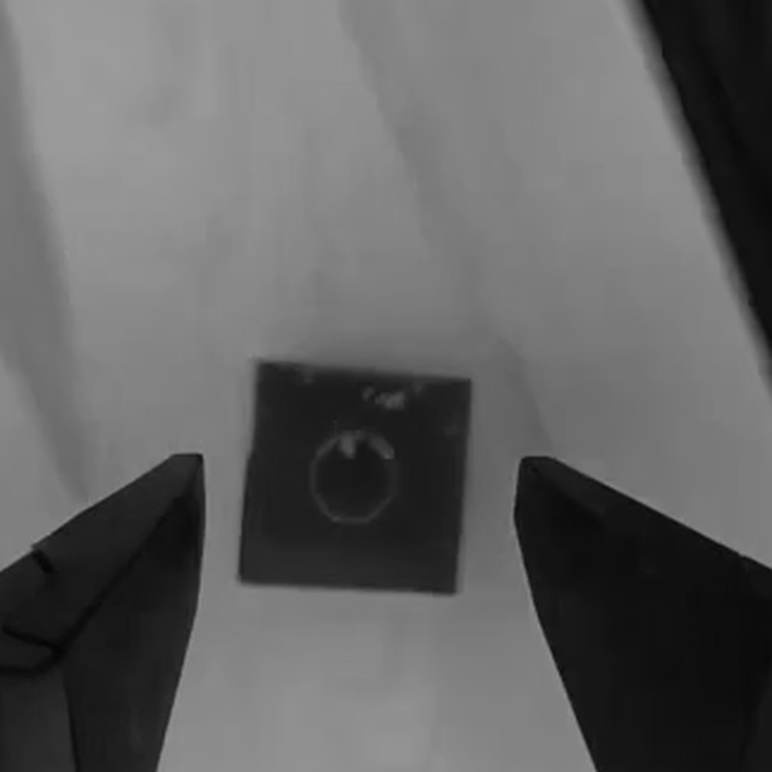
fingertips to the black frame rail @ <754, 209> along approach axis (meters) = 0.05
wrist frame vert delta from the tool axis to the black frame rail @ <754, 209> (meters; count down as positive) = -0.03
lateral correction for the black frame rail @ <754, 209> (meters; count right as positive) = +0.07
